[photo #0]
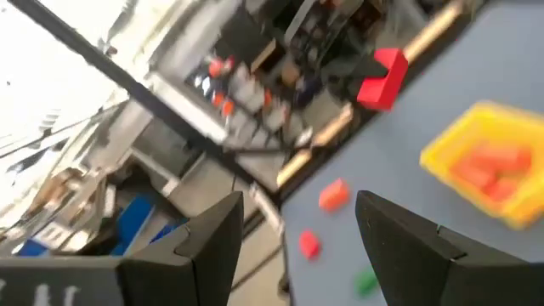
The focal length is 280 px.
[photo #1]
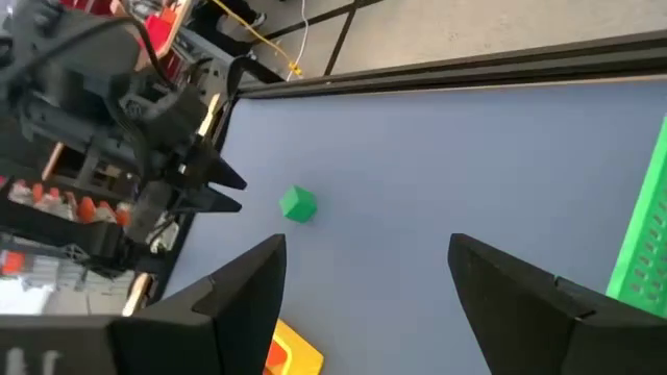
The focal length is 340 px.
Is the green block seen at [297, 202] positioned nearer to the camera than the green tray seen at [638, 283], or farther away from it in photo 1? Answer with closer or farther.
farther
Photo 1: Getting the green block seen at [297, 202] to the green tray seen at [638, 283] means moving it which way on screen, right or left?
right
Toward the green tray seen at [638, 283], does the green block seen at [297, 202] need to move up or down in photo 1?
down
